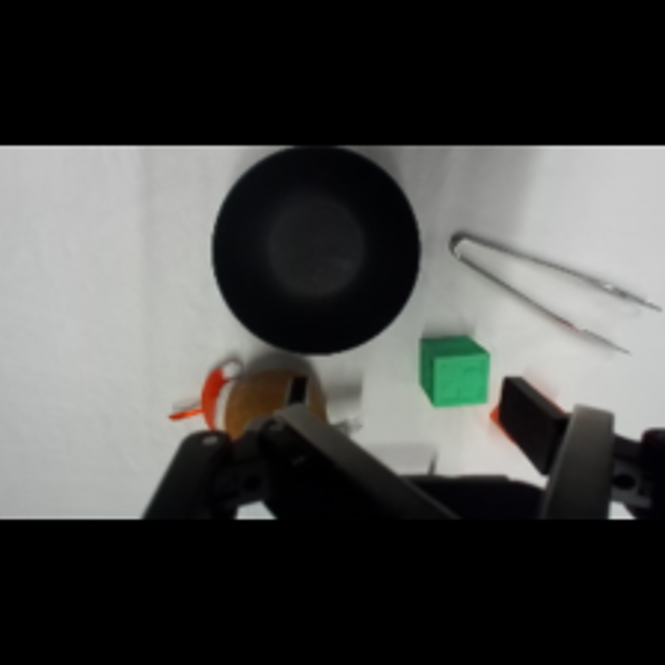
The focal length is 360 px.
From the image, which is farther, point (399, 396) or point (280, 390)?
point (399, 396)

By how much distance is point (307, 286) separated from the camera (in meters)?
0.366

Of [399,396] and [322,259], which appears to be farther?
[399,396]

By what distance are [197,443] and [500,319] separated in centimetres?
37.3

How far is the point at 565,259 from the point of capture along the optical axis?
1.250ft

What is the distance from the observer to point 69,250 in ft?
1.132

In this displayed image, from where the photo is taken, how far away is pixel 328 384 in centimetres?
40.7

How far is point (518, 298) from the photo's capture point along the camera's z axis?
1.281 feet

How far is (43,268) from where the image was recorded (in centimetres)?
34.8

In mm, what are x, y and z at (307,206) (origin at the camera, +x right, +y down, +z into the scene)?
(-25, -125, 342)

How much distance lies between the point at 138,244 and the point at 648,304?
54.6cm

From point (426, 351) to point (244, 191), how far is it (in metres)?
0.235

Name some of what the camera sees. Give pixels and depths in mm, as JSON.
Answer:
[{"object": "cube", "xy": [452, 369], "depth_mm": 359}, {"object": "bowl", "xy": [316, 250], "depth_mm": 356}, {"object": "potato", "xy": [265, 396], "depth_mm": 329}]

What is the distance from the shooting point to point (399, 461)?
0.447 meters

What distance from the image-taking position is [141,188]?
332mm

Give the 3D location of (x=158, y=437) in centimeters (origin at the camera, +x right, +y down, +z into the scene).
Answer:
(-20.1, 11.6, 41.3)

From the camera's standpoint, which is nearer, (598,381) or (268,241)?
(268,241)

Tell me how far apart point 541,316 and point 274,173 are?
31.8 cm
